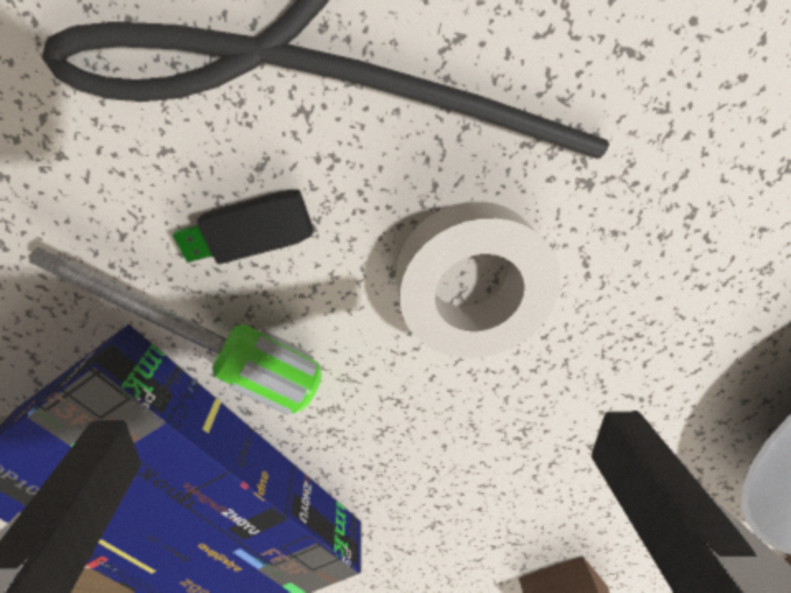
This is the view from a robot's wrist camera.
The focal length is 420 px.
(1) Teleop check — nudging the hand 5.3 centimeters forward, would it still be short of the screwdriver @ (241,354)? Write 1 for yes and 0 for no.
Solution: 1
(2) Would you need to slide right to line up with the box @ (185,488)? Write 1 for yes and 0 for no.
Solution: 0
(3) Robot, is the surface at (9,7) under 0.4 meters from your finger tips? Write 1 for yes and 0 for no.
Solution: 1
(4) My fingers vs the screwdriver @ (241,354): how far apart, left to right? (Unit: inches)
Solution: left by 1.8 inches
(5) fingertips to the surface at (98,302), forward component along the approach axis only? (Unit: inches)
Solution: around 3.5 inches
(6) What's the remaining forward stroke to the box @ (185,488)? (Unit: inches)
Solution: around 2.4 inches
